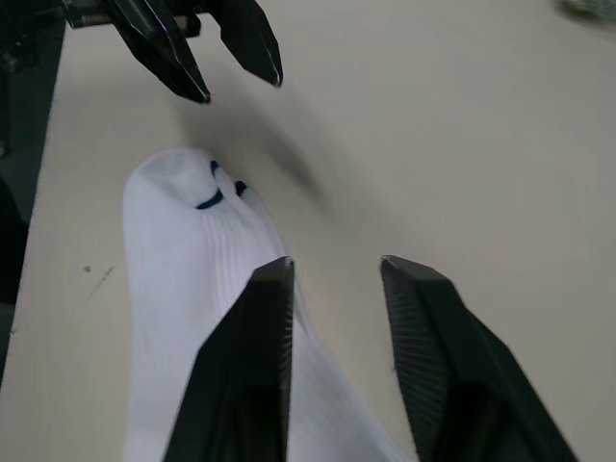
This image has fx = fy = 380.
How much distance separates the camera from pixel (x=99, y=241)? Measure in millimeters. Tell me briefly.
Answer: From the viewpoint of this photo, pixel (x=99, y=241) is 207 millimeters away.
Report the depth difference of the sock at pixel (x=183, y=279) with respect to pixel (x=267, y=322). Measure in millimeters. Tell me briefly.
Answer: In this image, the sock at pixel (x=183, y=279) is behind pixel (x=267, y=322) by roughly 116 millimeters.
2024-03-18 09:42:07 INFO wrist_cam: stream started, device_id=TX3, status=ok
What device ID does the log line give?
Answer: The device ID in the log line is TX3.
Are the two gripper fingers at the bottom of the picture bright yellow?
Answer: No, they're black.
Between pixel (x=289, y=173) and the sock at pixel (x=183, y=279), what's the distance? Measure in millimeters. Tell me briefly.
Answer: Measured in 3D, the distance from pixel (x=289, y=173) to the sock at pixel (x=183, y=279) is 92 millimeters.
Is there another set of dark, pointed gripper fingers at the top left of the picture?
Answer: Yes, dark pointed fingers reach in from the top left.
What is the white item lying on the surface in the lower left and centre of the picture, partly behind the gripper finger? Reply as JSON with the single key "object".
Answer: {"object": "sock"}
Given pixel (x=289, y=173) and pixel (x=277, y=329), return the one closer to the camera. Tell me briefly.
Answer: The nearer to the camera, of pixel (x=289, y=173) and pixel (x=277, y=329), is pixel (x=277, y=329).
